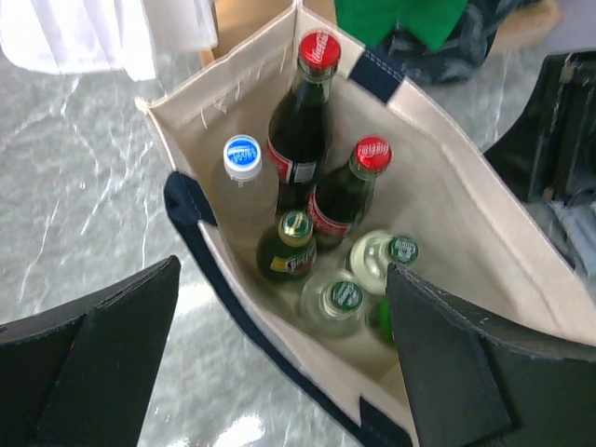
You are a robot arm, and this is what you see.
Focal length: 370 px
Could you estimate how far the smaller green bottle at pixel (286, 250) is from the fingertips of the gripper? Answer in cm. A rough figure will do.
19

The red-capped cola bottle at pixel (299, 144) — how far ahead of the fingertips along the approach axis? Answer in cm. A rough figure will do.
17

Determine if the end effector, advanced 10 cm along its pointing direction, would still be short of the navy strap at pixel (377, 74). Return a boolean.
True

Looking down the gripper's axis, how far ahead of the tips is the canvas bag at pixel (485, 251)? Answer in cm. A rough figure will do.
9

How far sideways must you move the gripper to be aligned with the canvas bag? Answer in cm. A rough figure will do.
right: 16

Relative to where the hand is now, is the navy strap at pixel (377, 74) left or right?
right

